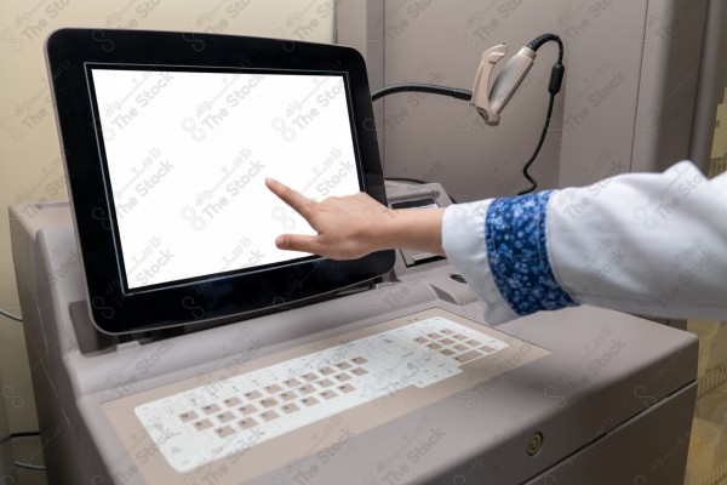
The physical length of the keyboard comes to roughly four hundred eleven millimetres.
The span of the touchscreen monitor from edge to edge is three hundred eighty-nine millimetres.
